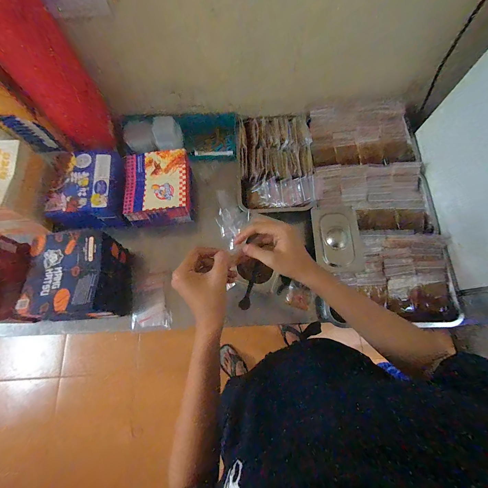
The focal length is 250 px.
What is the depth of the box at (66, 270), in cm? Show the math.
Opposite edges: (16, 303), (132, 303)
Physical size ≈ 27.5 cm
Size in pixels = 132 − 16 = 116 px
Distance = focal length × physical size ÷ size in pixels = 250 × 27.5 ÷ 116 = 59.3 cm
